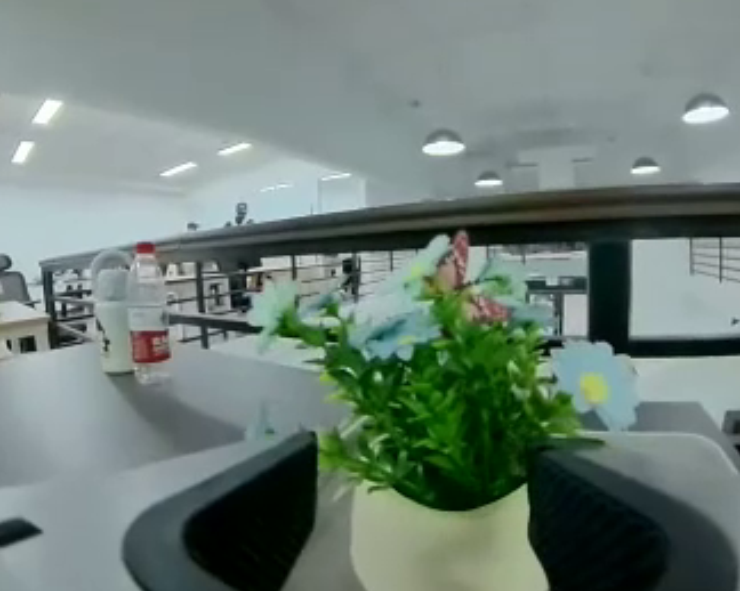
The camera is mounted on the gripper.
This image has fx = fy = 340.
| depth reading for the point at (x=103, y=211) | 6.28 m |
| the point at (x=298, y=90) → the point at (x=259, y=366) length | 3.83 m |
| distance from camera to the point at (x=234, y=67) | 2.88 m |
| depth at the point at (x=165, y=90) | 2.53 m |
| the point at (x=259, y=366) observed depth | 0.66 m |
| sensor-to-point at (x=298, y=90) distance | 3.53 m |
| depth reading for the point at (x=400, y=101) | 4.66 m |
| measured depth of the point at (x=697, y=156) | 3.92 m |
